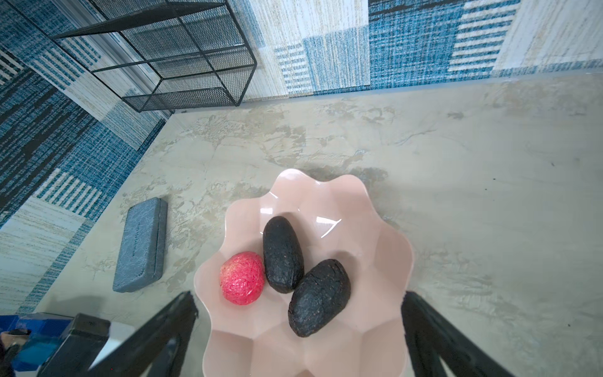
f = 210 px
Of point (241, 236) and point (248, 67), point (241, 236) is lower.
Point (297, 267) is 48mm above the work surface.
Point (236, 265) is 71mm above the work surface.
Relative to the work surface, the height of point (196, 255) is 0mm.
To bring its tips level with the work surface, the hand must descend 195mm.
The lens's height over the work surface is 297mm.
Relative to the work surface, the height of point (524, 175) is 0mm.
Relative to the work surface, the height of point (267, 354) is 29mm.
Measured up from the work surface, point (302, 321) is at 53mm.
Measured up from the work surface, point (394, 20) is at 99mm.
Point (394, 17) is 102mm above the work surface.
